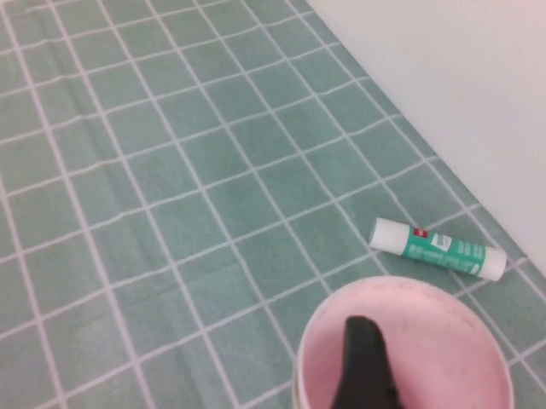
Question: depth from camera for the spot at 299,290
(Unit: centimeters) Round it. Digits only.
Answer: 33

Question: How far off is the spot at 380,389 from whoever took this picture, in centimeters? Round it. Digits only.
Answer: 8

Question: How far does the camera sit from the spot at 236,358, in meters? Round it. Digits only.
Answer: 0.30

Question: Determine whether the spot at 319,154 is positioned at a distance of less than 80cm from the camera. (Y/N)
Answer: Y

